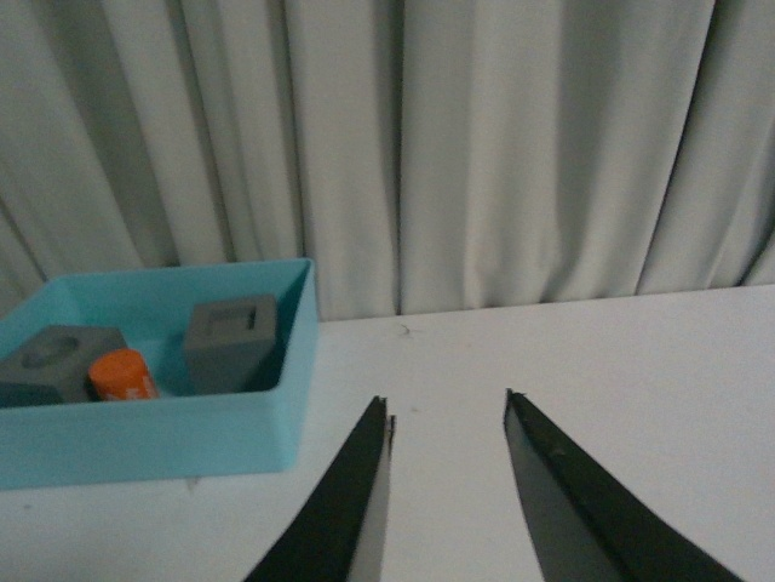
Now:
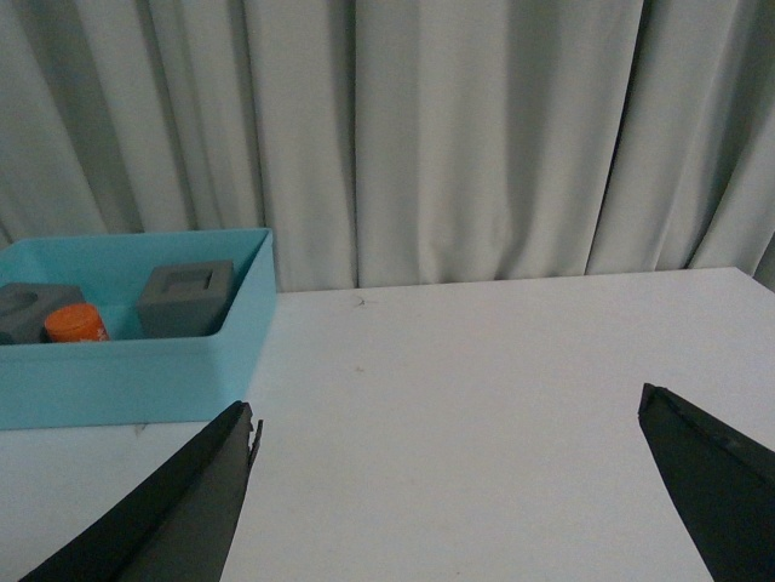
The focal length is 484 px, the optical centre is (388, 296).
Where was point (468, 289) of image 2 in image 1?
[515, 313]
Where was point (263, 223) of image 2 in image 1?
[303, 250]
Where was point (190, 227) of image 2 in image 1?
[227, 254]
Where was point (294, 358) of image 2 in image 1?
[345, 397]
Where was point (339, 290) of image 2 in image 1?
[381, 318]
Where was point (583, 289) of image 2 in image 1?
[635, 311]
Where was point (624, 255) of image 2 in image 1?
[677, 273]
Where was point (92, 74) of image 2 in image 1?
[127, 107]
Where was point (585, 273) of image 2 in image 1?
[635, 293]
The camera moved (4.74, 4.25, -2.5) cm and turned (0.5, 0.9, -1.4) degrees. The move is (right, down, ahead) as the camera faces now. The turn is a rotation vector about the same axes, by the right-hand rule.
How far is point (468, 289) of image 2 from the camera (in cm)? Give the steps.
Same point in image 1: (515, 313)
Lens distortion: small
Corrected for the turn = (515, 313) rotated by (-0.5, -0.9, 1.4) degrees = (506, 320)
Shift in x = 506 − 468 = 38 px
Pixels from centre = 506 − 388 = 118 px
Depth = (focal length × move right − pixels from centre × move ahead) ÷ shift = (484 × 4.74 − 118 × (-2.5)) ÷ 38 = (2294.16 − (-295)) ÷ 38 = 2589.16 ÷ 38 = 68.1 cm
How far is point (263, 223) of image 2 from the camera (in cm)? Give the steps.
Same point in image 1: (303, 250)
Lens distortion: small
Corrected for the turn = (303, 250) rotated by (-0.5, -0.9, 1.4) degrees = (296, 252)
Shift in x = 296 − 263 = 33 px
Pixels from centre = 296 − 388 = -92 px
Depth = (focal length × move right − pixels from centre × move ahead) ÷ shift = (484 × 4.74 − (-92) × (-2.5)) ÷ 33 = (2294.16 − 230) ÷ 33 = 2064.16 ÷ 33 = 62.6 cm
